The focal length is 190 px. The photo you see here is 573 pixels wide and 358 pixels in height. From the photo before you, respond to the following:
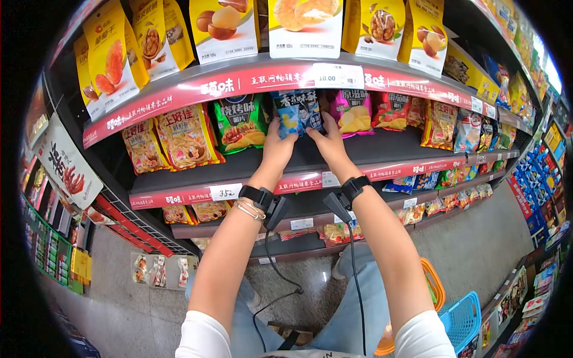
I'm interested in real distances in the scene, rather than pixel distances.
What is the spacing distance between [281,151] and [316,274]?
781 mm

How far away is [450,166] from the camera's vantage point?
1.646 feet

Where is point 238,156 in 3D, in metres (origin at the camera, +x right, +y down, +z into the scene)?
(-0.164, -0.062, 0.472)

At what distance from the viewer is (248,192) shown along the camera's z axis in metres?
0.295

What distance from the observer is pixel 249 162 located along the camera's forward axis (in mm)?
483

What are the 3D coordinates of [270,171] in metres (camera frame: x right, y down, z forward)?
(-0.050, -0.014, 0.317)

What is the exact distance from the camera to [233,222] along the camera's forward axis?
0.880 ft

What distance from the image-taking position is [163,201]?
0.388 meters

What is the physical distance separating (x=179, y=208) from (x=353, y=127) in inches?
24.56

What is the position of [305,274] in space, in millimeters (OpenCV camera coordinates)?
(34, 497, 871)

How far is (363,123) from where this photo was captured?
0.479 metres

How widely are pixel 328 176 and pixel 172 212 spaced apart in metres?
0.556

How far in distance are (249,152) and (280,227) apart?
29.3 cm

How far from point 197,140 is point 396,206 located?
0.876 metres

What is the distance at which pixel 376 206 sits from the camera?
11.56 inches

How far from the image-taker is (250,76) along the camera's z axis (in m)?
0.257

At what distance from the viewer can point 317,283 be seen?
0.848 metres
